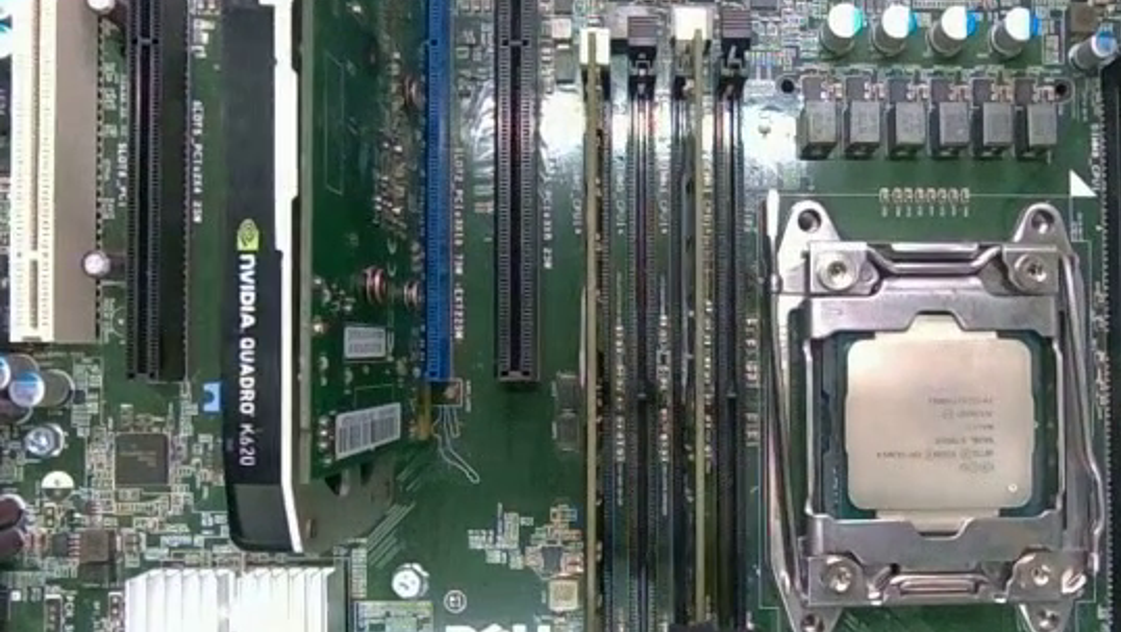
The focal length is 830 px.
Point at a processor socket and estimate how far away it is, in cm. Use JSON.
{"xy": [938, 420], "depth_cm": 18.7}
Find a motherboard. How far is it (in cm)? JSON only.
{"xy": [417, 524], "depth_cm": 19.0}
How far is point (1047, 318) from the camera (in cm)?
18.9
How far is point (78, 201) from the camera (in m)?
0.181
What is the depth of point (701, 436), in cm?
19.0
